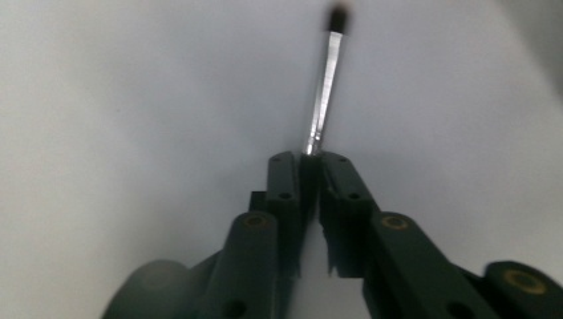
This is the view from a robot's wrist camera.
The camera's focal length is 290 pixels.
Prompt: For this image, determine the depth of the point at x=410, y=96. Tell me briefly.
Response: The camera sees the point at x=410, y=96 at a depth of 10.1 centimetres.

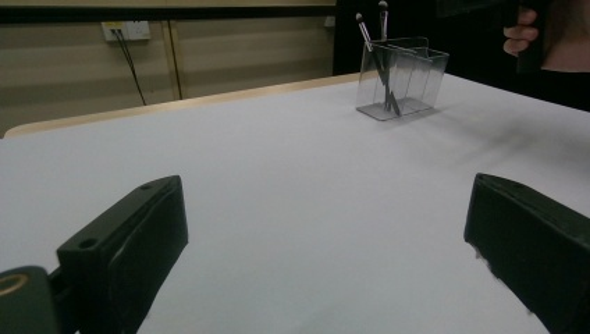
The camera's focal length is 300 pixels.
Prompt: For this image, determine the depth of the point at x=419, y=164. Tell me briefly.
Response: The camera sees the point at x=419, y=164 at a depth of 33.9 centimetres.

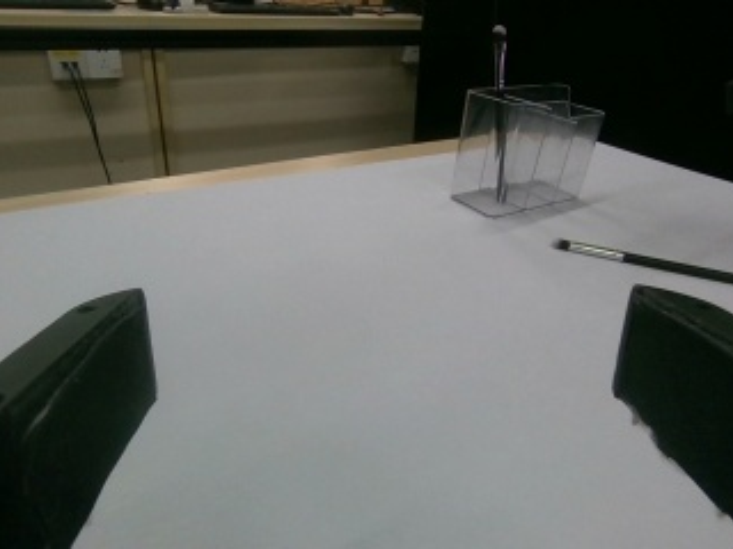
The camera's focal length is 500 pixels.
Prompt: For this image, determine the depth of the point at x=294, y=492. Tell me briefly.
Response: The camera sees the point at x=294, y=492 at a depth of 19.6 centimetres.

